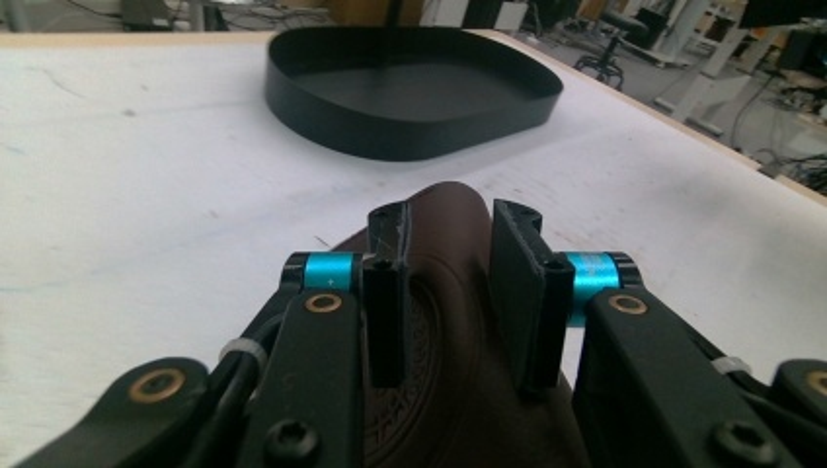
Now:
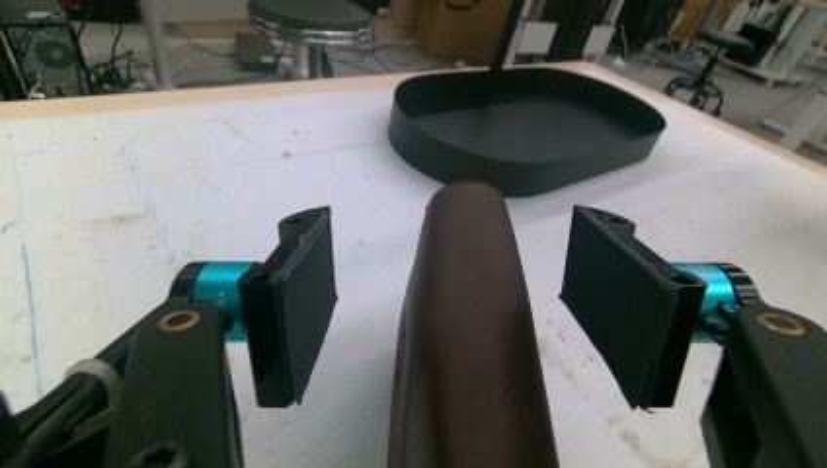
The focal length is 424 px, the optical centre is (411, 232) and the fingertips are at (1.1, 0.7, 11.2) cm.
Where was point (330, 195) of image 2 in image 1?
[182, 160]
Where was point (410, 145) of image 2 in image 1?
[288, 105]
